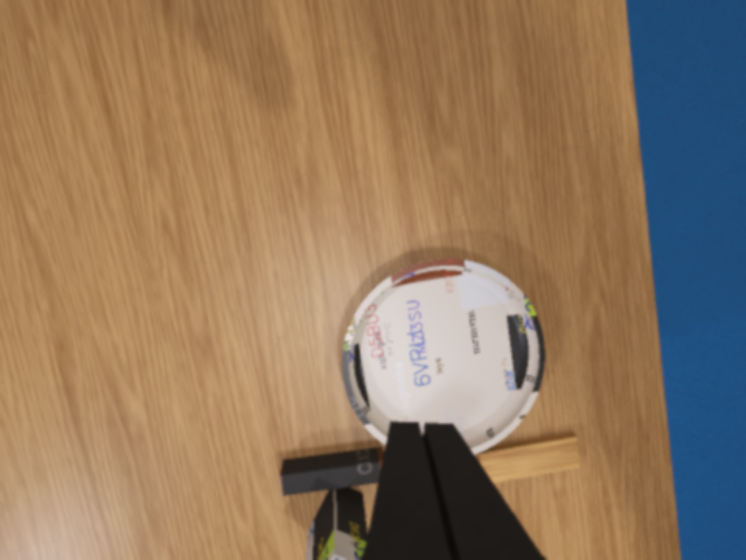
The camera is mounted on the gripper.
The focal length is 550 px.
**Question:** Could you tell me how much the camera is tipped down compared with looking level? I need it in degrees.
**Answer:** Approx. 81 degrees.

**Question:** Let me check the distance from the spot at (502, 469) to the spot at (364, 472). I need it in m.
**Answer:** Approx. 0.10 metres.

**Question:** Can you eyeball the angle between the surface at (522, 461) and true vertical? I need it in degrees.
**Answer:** Approx. 90 degrees.

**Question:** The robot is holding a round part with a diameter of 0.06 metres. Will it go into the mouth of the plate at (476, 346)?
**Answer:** Yes.

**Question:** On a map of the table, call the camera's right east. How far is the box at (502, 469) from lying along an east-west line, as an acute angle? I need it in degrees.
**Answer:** Approx. 8 degrees.

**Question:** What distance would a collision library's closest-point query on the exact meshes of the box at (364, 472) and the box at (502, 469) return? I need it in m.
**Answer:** Approx. 0.06 metres.

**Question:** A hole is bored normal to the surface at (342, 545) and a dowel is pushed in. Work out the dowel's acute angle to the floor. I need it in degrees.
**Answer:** Approx. 0 degrees.

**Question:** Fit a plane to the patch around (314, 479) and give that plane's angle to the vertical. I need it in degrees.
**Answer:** Approx. 89 degrees.

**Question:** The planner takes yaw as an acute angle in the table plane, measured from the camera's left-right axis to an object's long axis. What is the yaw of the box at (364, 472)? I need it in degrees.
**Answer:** Approx. 5 degrees.

